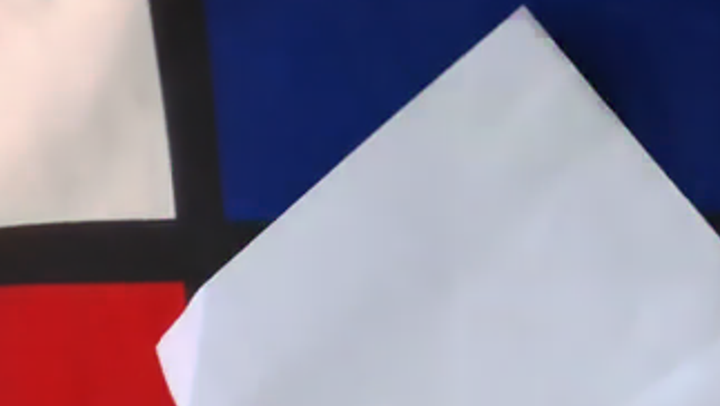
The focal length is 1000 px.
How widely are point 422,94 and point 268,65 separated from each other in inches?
2.40

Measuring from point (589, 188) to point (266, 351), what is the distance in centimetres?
14.5

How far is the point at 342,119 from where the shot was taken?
0.391 m

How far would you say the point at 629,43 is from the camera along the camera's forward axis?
0.371 m

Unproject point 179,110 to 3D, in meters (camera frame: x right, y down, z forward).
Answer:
(-0.071, -0.037, 0.400)

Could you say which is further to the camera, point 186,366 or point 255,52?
point 186,366

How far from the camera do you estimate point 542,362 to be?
39.6 cm

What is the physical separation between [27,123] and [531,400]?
0.231 meters

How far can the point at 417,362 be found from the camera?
404mm

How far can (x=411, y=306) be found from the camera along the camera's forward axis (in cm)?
40.0

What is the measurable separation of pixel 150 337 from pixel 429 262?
0.122m

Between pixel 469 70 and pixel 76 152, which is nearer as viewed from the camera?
pixel 469 70

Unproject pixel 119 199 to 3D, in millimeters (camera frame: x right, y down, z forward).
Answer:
(-98, -1, 410)

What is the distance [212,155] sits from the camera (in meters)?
0.401

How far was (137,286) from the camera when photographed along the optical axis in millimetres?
416

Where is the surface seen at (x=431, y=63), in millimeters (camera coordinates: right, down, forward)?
(27, -53, 383)

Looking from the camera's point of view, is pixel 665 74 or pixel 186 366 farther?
pixel 186 366

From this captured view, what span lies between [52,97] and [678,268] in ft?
0.836

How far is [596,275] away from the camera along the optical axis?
1.270 ft

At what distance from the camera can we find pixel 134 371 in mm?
423

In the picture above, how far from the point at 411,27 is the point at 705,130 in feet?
0.378
